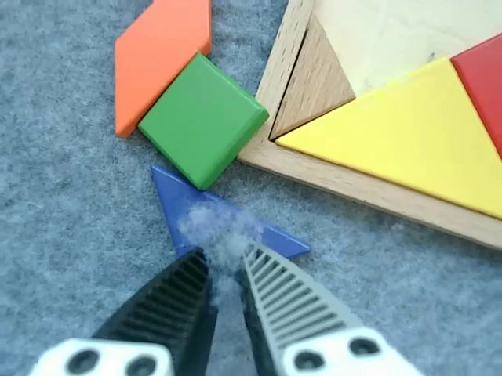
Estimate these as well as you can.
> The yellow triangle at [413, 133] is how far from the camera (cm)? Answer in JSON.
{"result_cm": 12.4}
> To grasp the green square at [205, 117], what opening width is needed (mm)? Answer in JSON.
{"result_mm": 35}
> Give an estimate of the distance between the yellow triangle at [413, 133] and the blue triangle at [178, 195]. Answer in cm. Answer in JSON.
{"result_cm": 8.5}
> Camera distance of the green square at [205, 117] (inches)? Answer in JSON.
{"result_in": 4.7}
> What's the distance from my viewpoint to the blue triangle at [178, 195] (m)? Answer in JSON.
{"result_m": 0.125}
